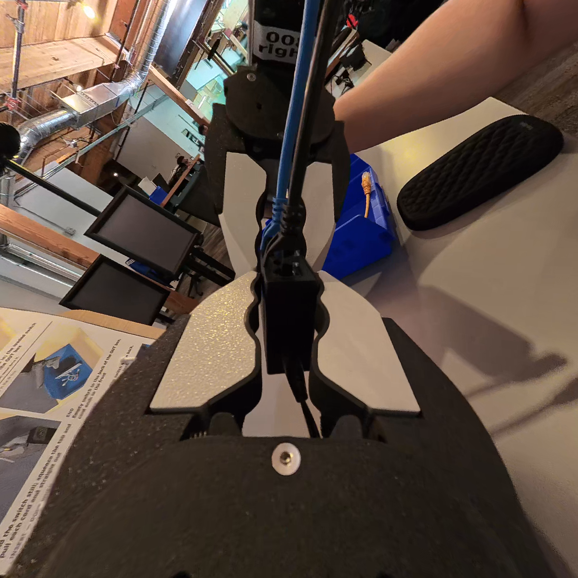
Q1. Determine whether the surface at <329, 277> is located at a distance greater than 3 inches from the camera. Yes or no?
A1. yes

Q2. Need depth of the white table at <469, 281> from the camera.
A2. approx. 10.9 inches

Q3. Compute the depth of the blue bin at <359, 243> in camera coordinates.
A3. approx. 14.4 inches

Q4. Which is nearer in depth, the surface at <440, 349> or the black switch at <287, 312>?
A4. the black switch at <287, 312>

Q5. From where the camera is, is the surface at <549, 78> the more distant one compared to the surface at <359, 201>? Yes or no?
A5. yes

